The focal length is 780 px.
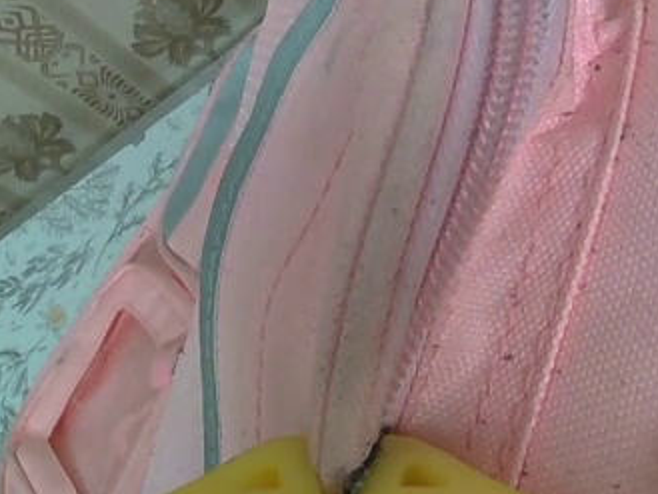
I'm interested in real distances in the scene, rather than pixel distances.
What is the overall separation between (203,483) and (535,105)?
0.193 feet

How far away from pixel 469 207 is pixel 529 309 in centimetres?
1.5

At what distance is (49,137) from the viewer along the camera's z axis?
532 millimetres

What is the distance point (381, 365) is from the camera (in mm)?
87

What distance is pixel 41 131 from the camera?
20.71 inches

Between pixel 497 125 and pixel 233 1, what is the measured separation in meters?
0.439

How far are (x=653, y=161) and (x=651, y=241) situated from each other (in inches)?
0.42

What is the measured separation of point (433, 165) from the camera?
3.53 inches

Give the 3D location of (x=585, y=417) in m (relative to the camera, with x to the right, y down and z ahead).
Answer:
(0.029, 0.019, 0.091)

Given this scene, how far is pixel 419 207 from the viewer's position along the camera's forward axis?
0.089 m

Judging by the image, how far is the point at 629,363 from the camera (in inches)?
3.58

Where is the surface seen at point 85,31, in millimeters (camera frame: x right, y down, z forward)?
(-152, -135, 476)

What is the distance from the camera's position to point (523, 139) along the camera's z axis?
96mm

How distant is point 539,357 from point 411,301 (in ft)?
0.060

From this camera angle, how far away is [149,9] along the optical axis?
0.480 m

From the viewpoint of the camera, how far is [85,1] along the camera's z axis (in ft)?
1.506

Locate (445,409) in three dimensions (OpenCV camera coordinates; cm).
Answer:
(1.4, 1.9, 9.3)

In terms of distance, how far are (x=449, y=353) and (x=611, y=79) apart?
0.043 metres
